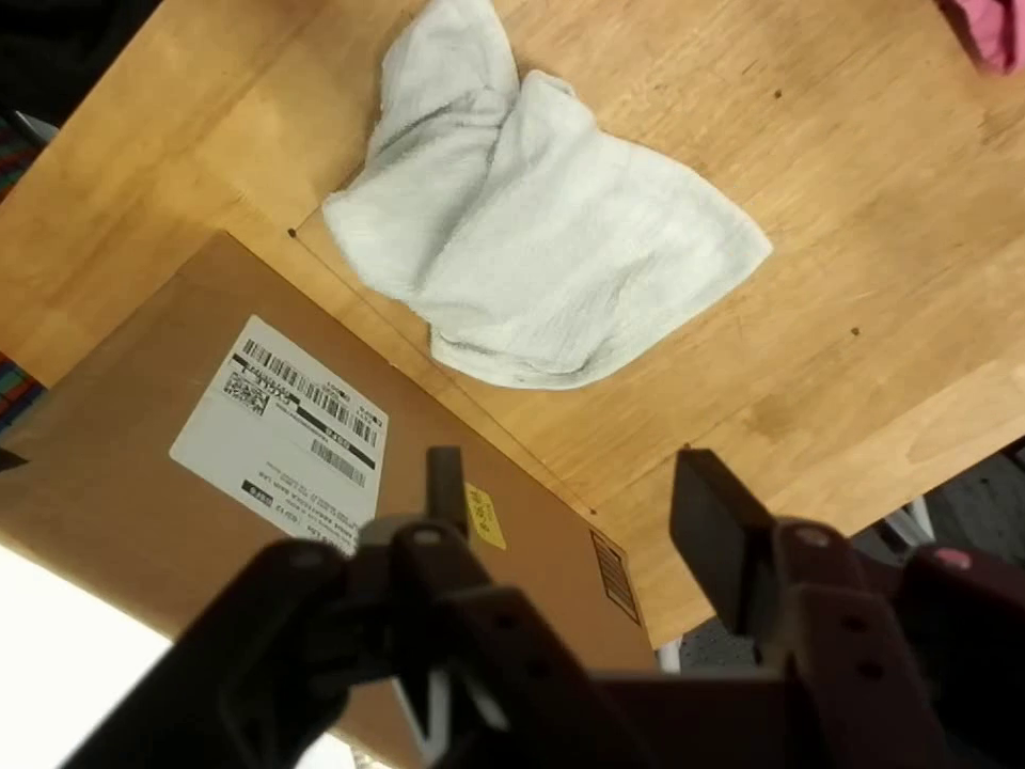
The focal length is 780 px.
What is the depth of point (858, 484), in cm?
58.2
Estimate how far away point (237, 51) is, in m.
0.466
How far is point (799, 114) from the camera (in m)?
0.465
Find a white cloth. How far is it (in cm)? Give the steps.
Position in the image: (547, 238)
Edges: (382, 113), (657, 341)
Size in the image = √((657 - 382)² + (341 - 113)²) = 357 px
Real size ≈ 23.3 cm
Depth = focal length × real size / size in the image = 780 × 23.3 / 357 = 50.9 cm
